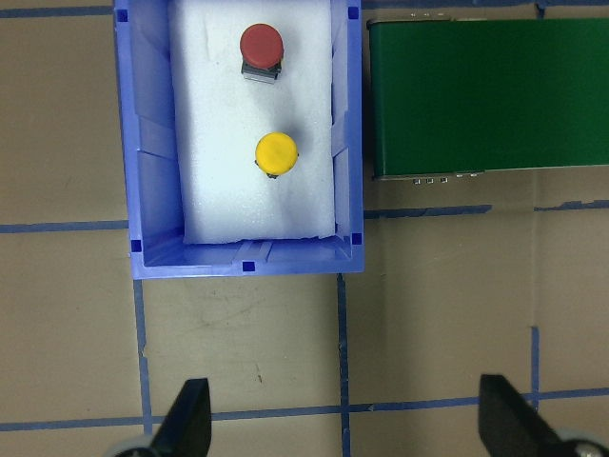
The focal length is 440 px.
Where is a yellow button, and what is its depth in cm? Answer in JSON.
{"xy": [276, 149], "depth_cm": 40.9}
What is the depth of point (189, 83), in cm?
47.4
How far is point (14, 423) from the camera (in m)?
0.514
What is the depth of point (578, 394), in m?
0.548
